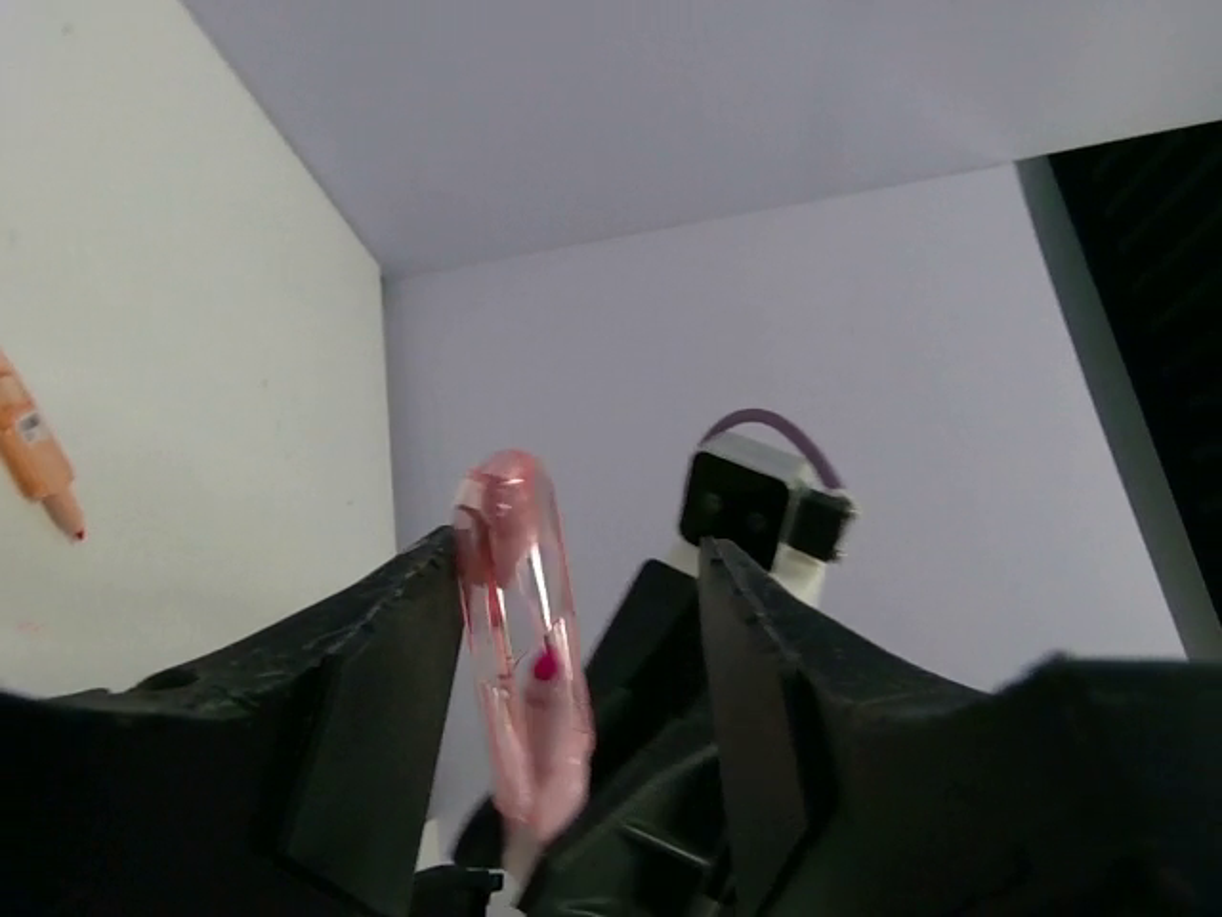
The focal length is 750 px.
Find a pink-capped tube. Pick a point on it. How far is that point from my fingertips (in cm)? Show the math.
Where the fingertips would meet: at (580, 549), depth ≈ 14.9 cm
Pink-capped tube: at (516, 587), depth ≈ 13.9 cm
Ahead = object depth - fingertip depth = 13.9 - 14.9 = -1.0 cm
Right of the fingertips ≈ -1.1 cm
Down from the fingertips ≈ 0.6 cm
Distance = √(ahead² + right² + down²) = √((-1.0)² + (-1.1)² + 0.6²) = 1.6 cm
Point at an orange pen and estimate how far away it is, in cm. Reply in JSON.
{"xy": [35, 459], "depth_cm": 37.9}
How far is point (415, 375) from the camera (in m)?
1.010
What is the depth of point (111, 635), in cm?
42.5
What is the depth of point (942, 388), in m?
0.910
